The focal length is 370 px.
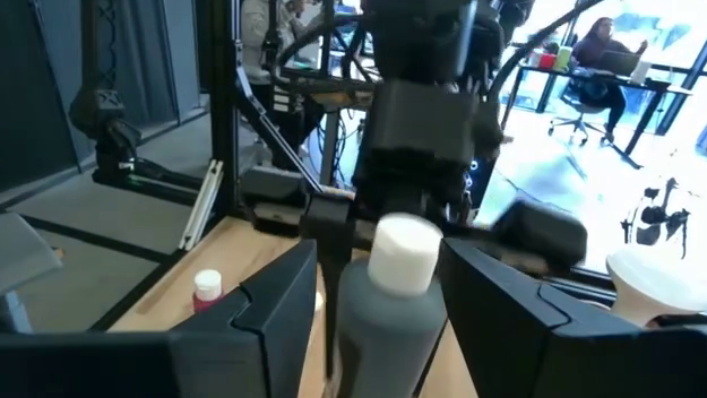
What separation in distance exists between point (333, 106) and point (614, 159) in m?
3.604

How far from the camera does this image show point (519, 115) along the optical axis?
178.50 inches

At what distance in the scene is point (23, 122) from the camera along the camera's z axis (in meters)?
1.989

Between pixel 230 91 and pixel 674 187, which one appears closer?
pixel 230 91

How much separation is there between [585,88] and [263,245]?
442.3 cm

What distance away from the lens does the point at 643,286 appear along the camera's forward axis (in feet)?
1.218

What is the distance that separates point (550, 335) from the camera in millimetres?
61

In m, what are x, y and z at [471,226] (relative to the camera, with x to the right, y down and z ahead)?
(0.067, 0.016, 0.209)

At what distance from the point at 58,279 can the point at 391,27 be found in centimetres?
195.6

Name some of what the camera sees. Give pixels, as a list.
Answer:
- grey bottle (386, 300)

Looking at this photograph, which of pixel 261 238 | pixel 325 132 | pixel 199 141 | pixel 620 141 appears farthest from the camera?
pixel 620 141

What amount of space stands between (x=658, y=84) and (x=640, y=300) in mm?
4433

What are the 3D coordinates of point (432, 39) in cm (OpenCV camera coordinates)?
(4.1, -8.3, 18.9)

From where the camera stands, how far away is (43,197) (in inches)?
82.21

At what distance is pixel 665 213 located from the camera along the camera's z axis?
2100 mm

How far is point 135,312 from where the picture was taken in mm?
456

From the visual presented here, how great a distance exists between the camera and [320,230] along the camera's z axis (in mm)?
192

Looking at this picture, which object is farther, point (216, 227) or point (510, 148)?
point (510, 148)
